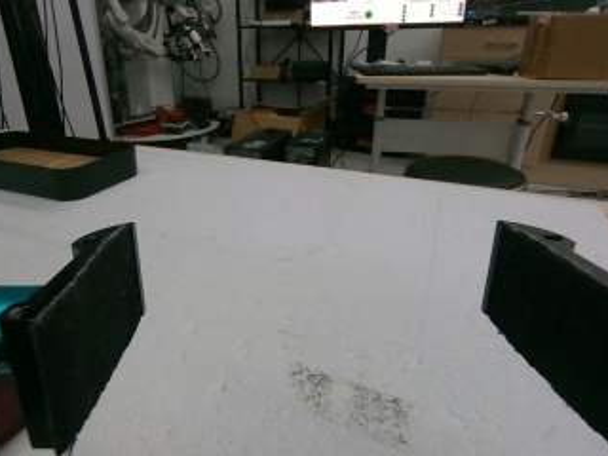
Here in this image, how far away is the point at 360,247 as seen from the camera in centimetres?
29.1

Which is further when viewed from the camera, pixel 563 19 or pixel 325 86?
pixel 325 86

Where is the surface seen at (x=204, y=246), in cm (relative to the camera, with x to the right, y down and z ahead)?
(-7.0, 1.3, 28.5)

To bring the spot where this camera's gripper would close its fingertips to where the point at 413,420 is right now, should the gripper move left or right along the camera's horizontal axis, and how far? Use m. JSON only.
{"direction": "right", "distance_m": 0.043}

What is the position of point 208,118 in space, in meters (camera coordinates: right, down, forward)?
(-0.728, -0.827, 3.068)

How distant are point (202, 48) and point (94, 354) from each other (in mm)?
3089

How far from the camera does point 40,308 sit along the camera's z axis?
0.059 m

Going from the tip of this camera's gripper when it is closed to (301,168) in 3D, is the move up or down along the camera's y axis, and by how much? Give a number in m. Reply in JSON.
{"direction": "up", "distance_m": 0.074}

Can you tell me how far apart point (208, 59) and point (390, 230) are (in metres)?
3.293

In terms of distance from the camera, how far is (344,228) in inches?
12.49

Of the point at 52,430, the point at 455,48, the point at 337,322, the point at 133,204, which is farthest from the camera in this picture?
the point at 455,48

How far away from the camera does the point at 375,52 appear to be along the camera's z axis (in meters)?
1.714

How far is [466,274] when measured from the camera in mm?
264

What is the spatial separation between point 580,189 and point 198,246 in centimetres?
249.2

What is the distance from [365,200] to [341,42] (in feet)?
9.331

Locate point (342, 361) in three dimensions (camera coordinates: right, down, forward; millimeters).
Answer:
(17, 61, 191)

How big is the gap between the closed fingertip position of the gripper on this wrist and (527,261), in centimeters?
5.2

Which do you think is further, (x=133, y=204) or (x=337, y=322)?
(x=133, y=204)

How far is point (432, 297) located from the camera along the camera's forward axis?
24.1 centimetres

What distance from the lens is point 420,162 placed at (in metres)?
1.270

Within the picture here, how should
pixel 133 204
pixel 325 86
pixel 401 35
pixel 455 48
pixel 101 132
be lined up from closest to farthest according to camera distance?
pixel 133 204 < pixel 101 132 < pixel 455 48 < pixel 401 35 < pixel 325 86

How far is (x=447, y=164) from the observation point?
4.126 ft

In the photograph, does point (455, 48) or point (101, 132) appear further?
point (455, 48)

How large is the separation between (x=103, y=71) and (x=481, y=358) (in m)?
2.612

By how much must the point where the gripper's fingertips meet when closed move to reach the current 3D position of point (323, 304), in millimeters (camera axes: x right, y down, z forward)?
(11, 34, 117)

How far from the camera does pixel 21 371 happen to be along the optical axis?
5.7 cm

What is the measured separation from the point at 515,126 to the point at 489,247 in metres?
1.660
